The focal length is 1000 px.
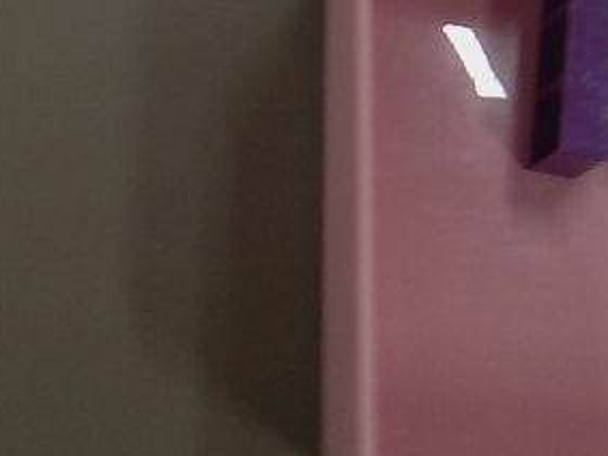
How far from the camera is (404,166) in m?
0.403

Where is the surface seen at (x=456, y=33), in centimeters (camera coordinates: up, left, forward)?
(8.0, -6.2, 41.7)

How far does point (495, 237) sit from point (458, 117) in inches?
1.98

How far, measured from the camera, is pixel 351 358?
0.992ft

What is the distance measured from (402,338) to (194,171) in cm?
10.3

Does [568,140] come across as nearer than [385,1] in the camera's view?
Yes

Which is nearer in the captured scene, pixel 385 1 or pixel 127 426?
pixel 127 426

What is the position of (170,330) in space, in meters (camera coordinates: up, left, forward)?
(-0.039, 0.051, 0.379)

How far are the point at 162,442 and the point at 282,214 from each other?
9.8 cm

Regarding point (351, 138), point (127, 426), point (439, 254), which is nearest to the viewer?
point (351, 138)

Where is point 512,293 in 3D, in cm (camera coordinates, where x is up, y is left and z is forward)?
(-2.5, -8.0, 40.2)

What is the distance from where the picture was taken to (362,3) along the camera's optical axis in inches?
12.03

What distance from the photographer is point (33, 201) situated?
378 mm

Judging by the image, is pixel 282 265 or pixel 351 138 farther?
pixel 282 265

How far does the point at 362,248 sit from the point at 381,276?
0.103 m

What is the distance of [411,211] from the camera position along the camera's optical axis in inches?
15.76

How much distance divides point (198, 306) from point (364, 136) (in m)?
0.116

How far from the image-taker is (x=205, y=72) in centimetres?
39.8

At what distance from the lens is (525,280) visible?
1.326 feet

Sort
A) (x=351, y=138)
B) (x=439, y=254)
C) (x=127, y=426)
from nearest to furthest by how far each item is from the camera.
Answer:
(x=351, y=138)
(x=127, y=426)
(x=439, y=254)

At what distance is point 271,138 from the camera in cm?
39.7

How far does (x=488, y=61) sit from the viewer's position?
0.418 metres

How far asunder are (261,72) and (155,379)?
0.128 m
